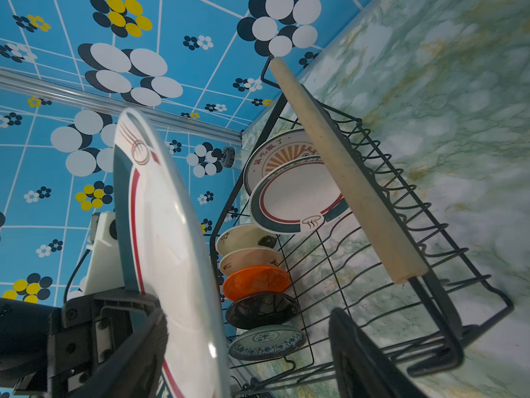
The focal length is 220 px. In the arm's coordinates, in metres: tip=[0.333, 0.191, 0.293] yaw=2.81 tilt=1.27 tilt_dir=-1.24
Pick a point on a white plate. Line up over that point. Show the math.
White plate: pixel (247, 235)
Where the gripper would land: (505, 299)
Gap right in the image ≈ -0.361 m
Gap up in the image ≈ 0.120 m
Image right, in the arm's axes = (cos(yaw), sin(yaw)) = (cos(2.81), sin(2.81)) = (-0.946, 0.326)
Image up, in the arm's axes = (-sin(yaw), cos(yaw)) = (-0.326, -0.946)
Move = gap right × image right + gap up × image up = -0.361 × (-0.946, 0.326) + 0.120 × (-0.326, -0.946) = (0.302, -0.231) m
Goal = tip + move = (0.333, 0.191) + (0.302, -0.231) = (0.635, -0.040) m
Length of the move = √(0.302² + (-0.231)²) = 0.380 m
Already lined up (within 0.02 m)? 0.380 ≥ 0.02, so no
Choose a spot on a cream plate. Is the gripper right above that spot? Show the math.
Cream plate: pixel (240, 259)
Where the gripper would land: (505, 299)
Gap right in the image ≈ -0.350 m
Gap up in the image ≈ 0.068 m
Image right, in the arm's axes = (cos(yaw), sin(yaw)) = (cos(2.81), sin(2.81)) = (-0.946, 0.326)
Image up, in the arm's axes = (-sin(yaw), cos(yaw)) = (-0.326, -0.946)
Move = gap right × image right + gap up × image up = -0.350 × (-0.946, 0.326) + 0.068 × (-0.326, -0.946) = (0.309, -0.178) m
Goal = tip + move = (0.333, 0.191) + (0.309, -0.178) = (0.642, 0.013) m
Length of the move = √(0.309² + (-0.178)²) = 0.357 m
Lined up (within 0.02 m)? 0.357 ≥ 0.02, so no
